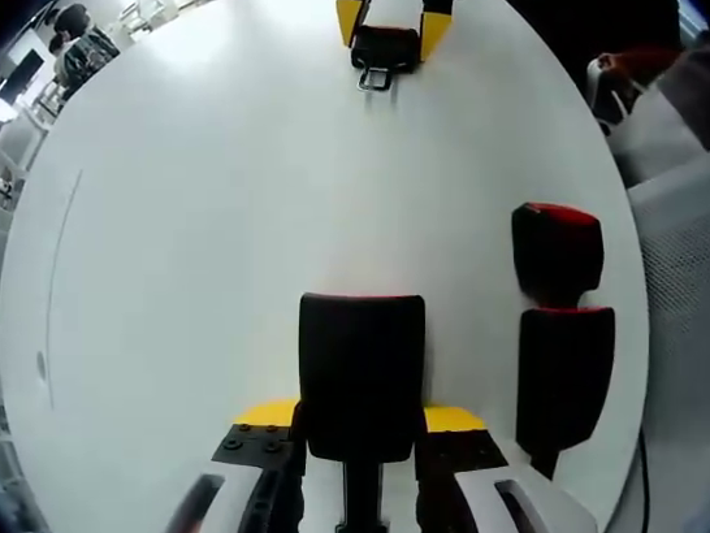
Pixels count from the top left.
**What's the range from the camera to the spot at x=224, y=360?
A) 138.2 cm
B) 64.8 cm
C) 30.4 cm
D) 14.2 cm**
D

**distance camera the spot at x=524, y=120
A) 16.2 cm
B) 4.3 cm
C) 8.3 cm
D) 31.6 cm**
A

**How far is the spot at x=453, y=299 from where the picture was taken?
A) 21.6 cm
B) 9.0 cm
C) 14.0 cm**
C

